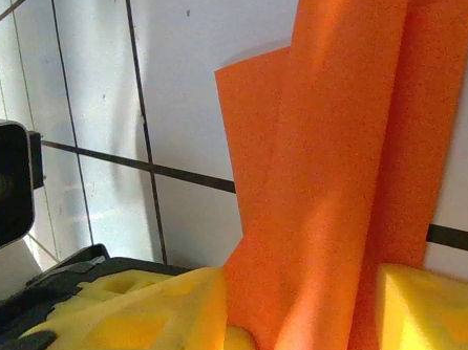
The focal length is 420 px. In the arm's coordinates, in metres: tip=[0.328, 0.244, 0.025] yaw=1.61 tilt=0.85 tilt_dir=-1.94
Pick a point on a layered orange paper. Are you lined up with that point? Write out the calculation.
Layered orange paper: pixel (338, 117)
Going straight down, the gripper lands at: (303, 286)
Gap right in the picture ≈ 0.009 m
Gap up in the picture ≈ 0.039 m
Picture right, in the arm's axes = (cos(yaw), sin(yaw)) = (cos(1.61), sin(1.61)) = (-0.039, 0.999)
Picture up, in the arm's axes = (-sin(yaw), cos(yaw)) = (-0.999, -0.039)
Move = gap right × picture right + gap up × picture up = 0.009 × (-0.039, 0.999) + 0.039 × (-0.999, -0.039) = (-0.039, 0.007) m
Goal = tip + move = (0.328, 0.244) + (-0.039, 0.007) = (0.289, 0.251) m
Distance to move = √((-0.039)² + 0.007²) = 0.040 m
Lined up (within 0.02 m)? 0.040 ≥ 0.02, so no
